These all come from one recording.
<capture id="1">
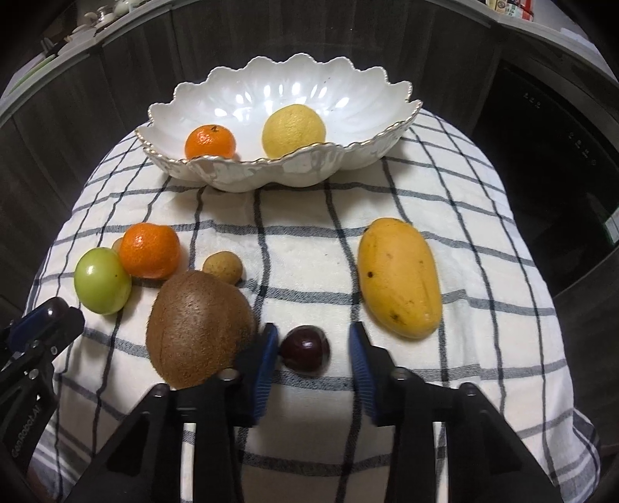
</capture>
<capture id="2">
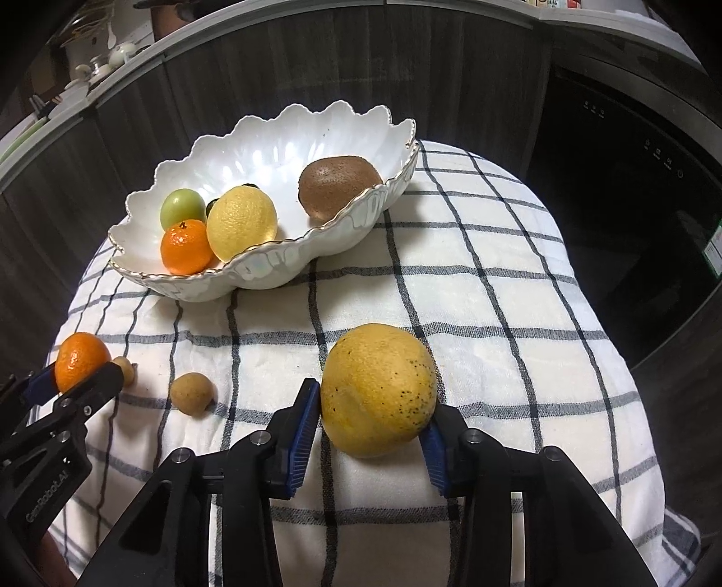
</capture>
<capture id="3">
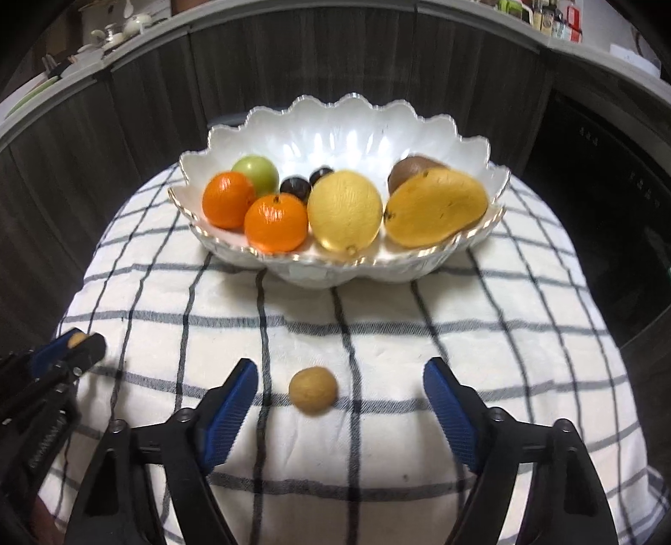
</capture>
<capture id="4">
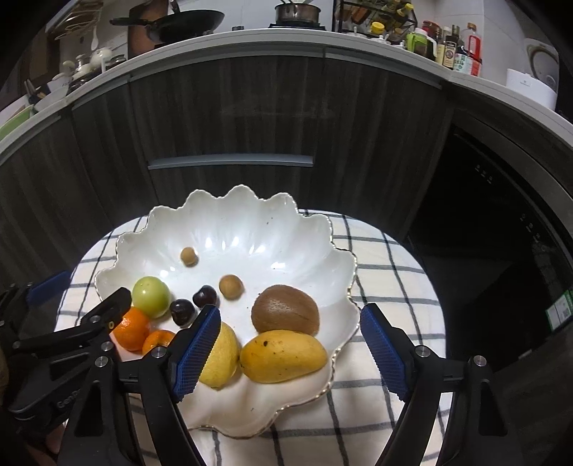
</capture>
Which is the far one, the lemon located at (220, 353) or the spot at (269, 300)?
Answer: the spot at (269, 300)
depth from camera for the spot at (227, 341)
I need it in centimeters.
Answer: 17.1cm
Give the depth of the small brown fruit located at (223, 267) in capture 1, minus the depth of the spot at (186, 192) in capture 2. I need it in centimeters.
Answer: -7.0cm
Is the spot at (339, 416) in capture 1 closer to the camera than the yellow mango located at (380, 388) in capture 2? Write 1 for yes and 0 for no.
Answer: 0
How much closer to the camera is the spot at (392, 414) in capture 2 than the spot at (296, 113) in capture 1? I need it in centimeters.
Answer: 7.9cm
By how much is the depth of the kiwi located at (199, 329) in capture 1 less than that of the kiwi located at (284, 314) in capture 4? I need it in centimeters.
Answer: 9.4cm
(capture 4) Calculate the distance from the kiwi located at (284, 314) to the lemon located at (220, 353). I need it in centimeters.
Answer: 6.6cm
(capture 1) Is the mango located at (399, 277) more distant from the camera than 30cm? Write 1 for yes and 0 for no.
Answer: 0
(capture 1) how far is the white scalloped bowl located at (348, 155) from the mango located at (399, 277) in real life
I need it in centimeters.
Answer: 8.3cm
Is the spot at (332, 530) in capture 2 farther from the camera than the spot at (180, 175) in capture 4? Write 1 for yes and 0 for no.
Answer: 0
